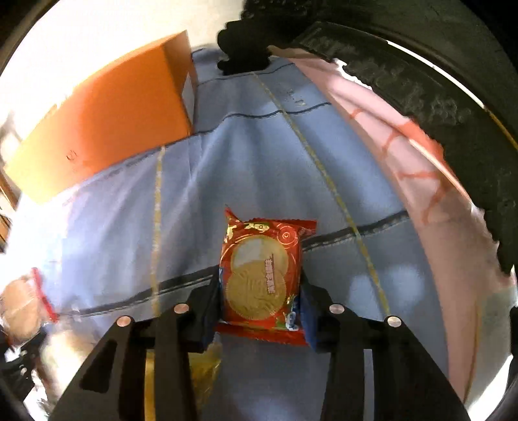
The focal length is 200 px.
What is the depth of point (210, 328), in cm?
7.8
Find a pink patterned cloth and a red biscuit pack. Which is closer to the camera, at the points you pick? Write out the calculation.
Pink patterned cloth: pixel (405, 155), depth ≈ 16.6 cm
Red biscuit pack: pixel (261, 278), depth ≈ 9.7 cm
Compare the depths: 9.7 < 16.6
Closer: red biscuit pack
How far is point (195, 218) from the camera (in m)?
0.145
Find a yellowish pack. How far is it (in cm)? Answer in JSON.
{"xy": [201, 366], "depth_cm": 9.2}
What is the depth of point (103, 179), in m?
0.181
